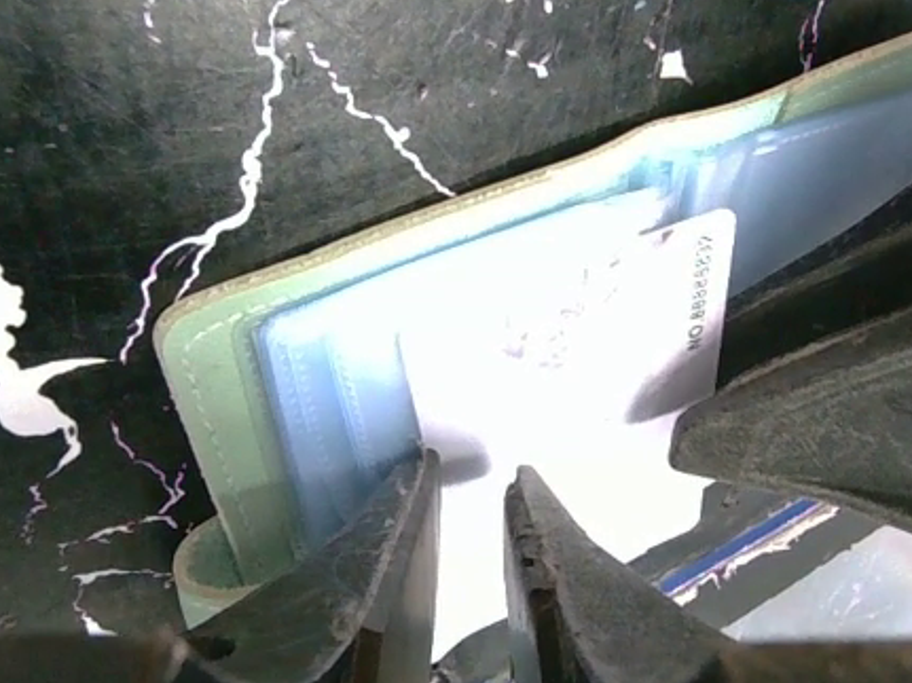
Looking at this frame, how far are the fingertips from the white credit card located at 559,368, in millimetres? approximately 22 mm
